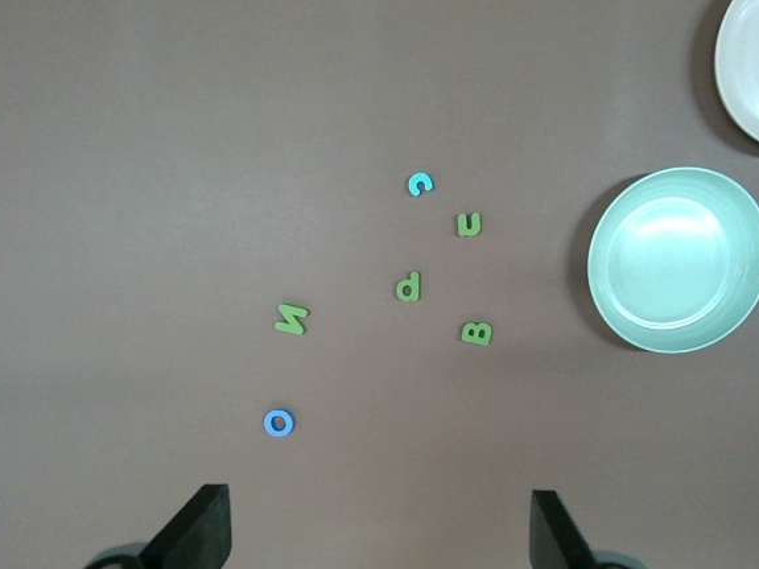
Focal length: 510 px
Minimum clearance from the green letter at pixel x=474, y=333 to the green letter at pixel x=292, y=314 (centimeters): 17.2 centimetres
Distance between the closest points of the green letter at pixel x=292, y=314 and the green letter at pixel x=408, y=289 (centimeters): 10.1 centimetres
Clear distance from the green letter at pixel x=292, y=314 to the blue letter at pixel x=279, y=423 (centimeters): 8.8 centimetres
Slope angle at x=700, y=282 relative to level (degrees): 2°
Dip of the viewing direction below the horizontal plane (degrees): 85°
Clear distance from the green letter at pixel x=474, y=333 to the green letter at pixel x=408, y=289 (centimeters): 6.0 centimetres
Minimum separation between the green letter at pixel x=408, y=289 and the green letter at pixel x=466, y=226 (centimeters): 6.1 centimetres
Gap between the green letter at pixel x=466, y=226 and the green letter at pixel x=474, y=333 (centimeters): 9.3 centimetres
